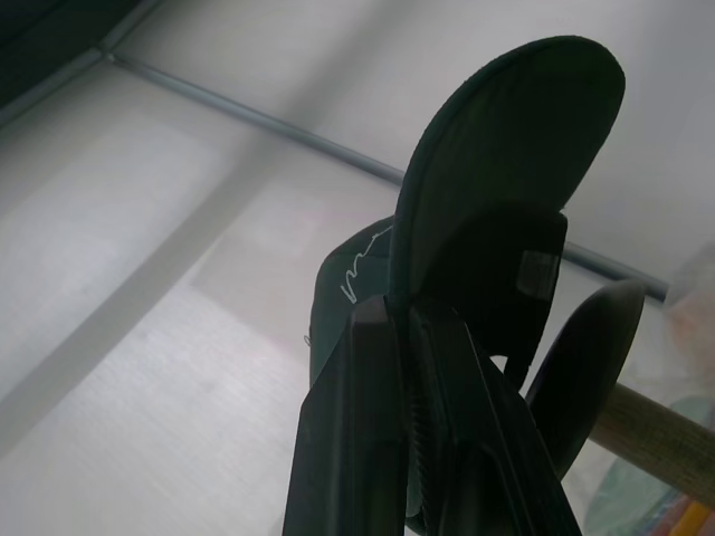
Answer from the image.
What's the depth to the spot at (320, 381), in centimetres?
Roughly 7.3 centimetres from the viewpoint.
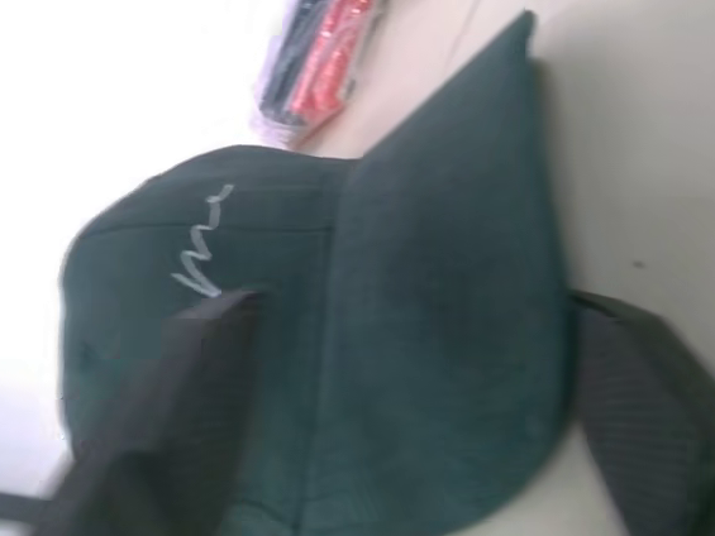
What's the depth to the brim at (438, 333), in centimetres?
Roughly 11.4 centimetres from the viewpoint.
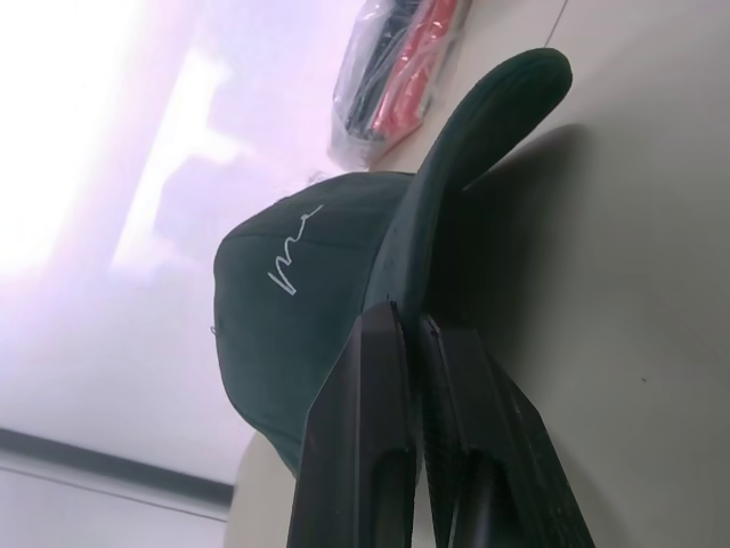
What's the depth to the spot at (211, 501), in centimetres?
Roughly 92.5 centimetres from the viewpoint.
